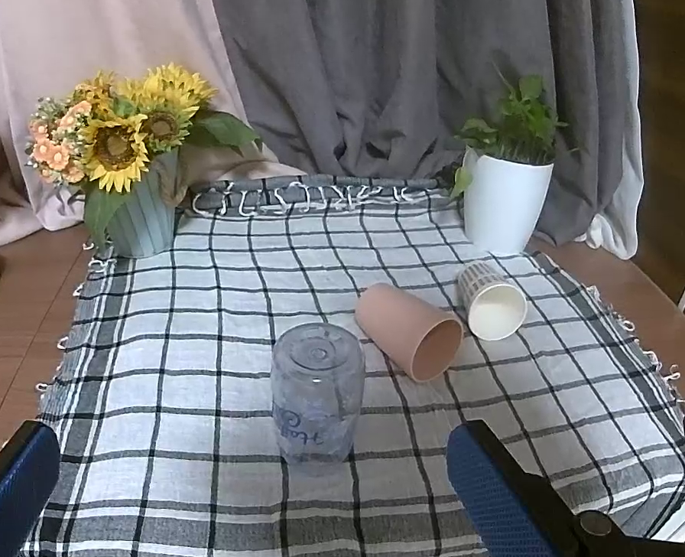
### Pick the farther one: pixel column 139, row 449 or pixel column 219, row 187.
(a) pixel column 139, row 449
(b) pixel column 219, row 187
(b) pixel column 219, row 187

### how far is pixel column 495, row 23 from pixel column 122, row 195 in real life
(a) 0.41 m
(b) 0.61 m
(b) 0.61 m

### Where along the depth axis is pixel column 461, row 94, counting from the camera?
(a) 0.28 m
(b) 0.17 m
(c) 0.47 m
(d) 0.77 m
(d) 0.77 m

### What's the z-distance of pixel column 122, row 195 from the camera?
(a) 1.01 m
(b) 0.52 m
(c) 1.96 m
(b) 0.52 m

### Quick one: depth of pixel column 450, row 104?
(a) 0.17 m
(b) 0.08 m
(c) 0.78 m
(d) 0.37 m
(c) 0.78 m

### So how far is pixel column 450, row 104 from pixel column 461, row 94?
0.03 m.

